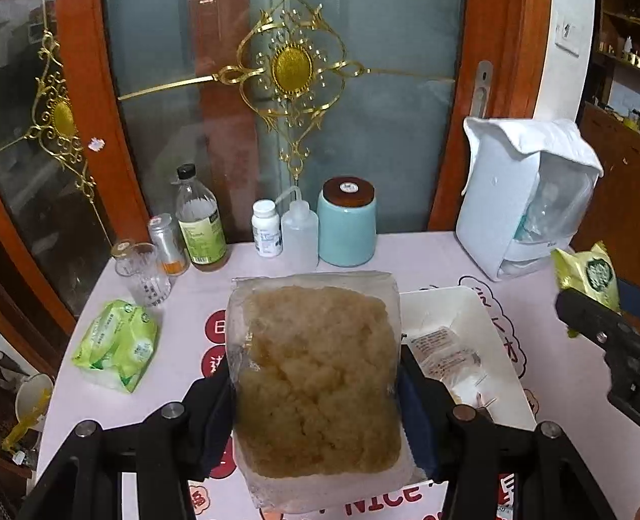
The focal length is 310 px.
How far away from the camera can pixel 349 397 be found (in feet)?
0.28

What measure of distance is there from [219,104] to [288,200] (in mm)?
205

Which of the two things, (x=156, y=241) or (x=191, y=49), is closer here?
(x=191, y=49)

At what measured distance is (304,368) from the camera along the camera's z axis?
3.37 inches

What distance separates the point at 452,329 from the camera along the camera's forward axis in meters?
0.45

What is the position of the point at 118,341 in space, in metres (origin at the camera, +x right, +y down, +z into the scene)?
(-0.297, 0.117, 0.378)

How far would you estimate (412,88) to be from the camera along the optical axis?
471 mm

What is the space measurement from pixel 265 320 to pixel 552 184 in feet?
1.82

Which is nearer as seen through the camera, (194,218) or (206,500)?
(206,500)

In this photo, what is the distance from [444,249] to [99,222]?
0.76 meters

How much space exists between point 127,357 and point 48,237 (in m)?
0.50

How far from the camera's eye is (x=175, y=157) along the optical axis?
0.49 meters

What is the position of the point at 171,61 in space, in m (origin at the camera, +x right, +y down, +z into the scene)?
(-0.232, -0.319, 0.379)

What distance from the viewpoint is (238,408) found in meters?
0.08

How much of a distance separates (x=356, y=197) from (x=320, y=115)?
154 millimetres

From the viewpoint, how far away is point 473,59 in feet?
1.38

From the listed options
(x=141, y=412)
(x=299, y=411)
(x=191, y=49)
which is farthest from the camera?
(x=191, y=49)

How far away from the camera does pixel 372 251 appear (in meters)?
0.56

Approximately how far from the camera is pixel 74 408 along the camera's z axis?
32.1 centimetres

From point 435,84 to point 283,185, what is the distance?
343 mm

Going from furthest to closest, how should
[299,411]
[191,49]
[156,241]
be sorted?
[156,241], [191,49], [299,411]

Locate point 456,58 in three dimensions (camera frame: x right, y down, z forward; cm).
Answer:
(24.3, -36.2, 43.1)
